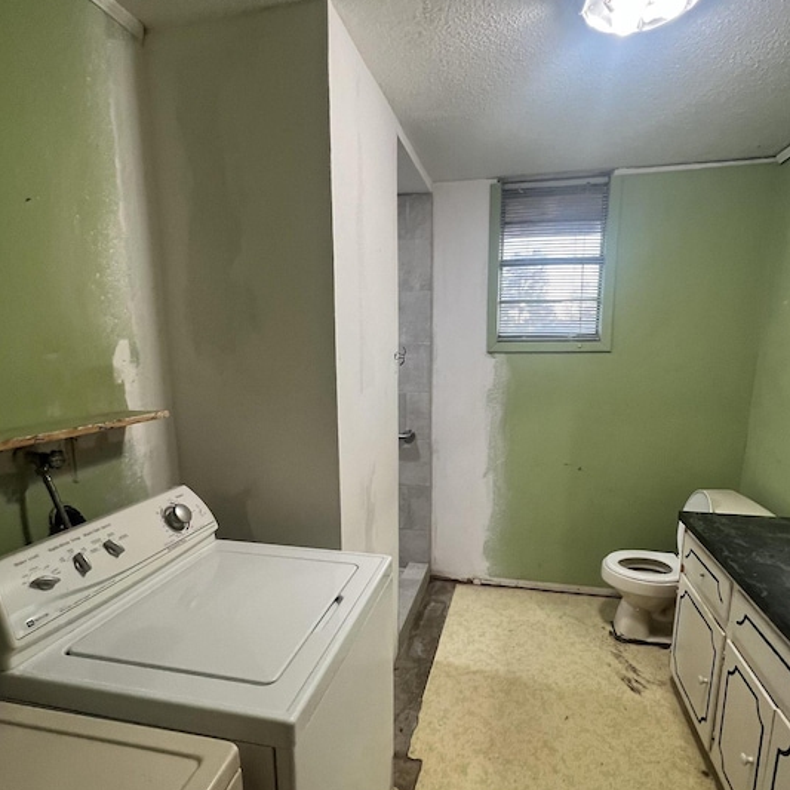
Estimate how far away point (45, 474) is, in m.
1.218
